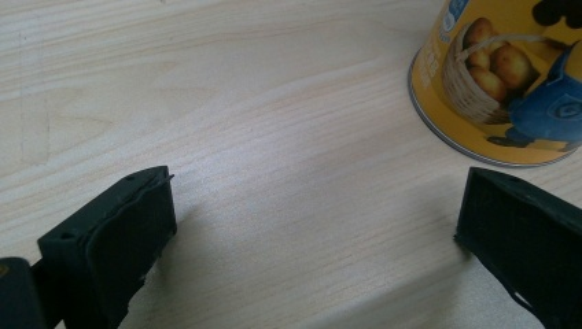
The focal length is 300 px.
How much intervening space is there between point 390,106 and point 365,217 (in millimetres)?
49

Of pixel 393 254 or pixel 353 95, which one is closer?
pixel 393 254

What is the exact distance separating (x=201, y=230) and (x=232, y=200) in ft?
0.048

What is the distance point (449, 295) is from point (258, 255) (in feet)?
0.203

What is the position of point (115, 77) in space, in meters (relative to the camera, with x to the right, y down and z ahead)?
(-0.076, -0.038, 0.129)

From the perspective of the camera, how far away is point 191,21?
14.3cm

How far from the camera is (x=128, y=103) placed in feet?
0.402

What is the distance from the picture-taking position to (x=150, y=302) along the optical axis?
0.301ft

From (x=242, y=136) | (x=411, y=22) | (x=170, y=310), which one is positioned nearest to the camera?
(x=170, y=310)

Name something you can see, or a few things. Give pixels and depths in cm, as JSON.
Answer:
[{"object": "yellow chips can", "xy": [508, 76], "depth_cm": 8.3}]

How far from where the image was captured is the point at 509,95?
0.282ft

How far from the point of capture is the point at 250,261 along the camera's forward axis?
97mm

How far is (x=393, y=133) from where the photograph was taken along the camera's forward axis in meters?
0.117

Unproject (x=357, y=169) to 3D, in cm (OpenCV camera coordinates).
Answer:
(2.5, 0.2, 11.0)

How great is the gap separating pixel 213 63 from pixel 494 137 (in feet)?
0.373

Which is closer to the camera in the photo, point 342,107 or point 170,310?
point 170,310

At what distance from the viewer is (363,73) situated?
130 millimetres

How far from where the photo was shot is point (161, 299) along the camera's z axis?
0.302 feet
